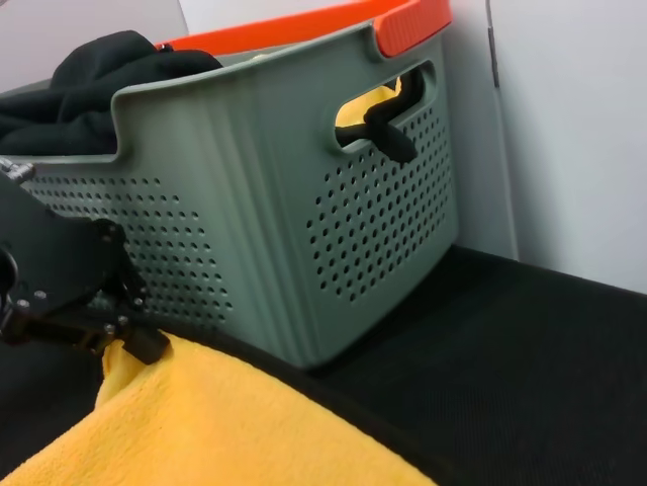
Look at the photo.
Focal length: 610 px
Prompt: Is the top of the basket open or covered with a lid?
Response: Open, no lid

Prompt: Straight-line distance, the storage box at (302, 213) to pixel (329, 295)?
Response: 0.060 m

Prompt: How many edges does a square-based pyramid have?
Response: A square-based pyramid has 8 edges.

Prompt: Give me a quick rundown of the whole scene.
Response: A grey-green perforated plastic basket with an orange rim and handle sits on a black surface, with dark fabric bunched up in it. A black gripper on the left is holding a yellow cloth with a dark edge in the foreground. The background is plain white panels.

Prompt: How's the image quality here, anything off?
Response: It's a bit soft and grainy, but the main objects are still easy to make out.

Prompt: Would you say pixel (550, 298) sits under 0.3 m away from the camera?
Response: no

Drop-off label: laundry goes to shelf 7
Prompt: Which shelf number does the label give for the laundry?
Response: The label says shelf 7.

